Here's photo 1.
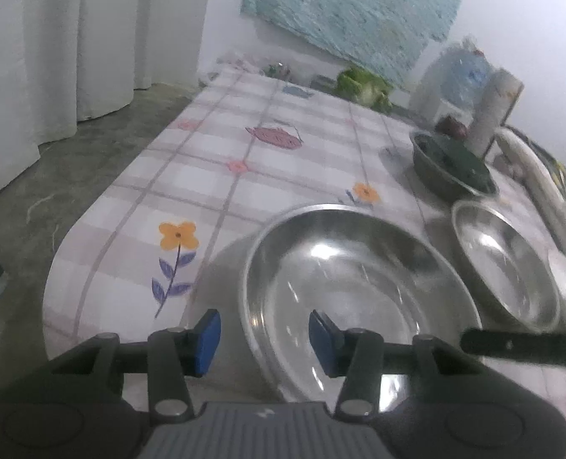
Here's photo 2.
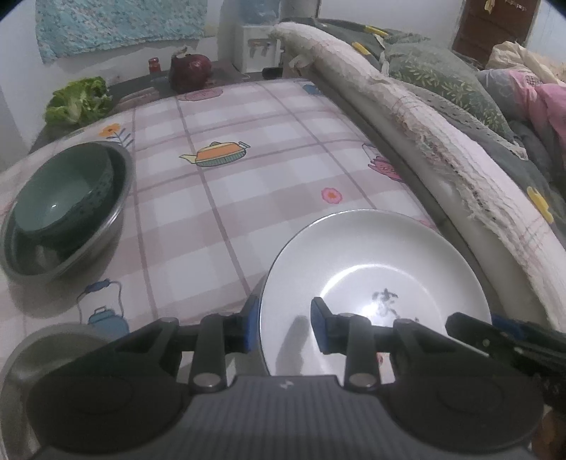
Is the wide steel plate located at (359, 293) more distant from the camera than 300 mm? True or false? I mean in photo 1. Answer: False.
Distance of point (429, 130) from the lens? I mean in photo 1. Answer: About 808 mm.
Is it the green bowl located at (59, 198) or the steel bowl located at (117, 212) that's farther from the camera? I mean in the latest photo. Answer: The green bowl.
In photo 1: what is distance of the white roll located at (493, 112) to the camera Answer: About 1704 mm.
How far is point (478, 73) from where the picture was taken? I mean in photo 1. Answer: About 1522 mm.
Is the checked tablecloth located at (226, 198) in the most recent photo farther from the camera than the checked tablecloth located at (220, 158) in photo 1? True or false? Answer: False.
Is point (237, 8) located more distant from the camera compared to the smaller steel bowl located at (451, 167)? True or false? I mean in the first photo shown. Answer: True.
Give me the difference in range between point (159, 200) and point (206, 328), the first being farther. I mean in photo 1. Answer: About 144 mm.
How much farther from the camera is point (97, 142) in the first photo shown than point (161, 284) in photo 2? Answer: 887 mm.
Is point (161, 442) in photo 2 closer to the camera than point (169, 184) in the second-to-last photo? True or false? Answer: True.
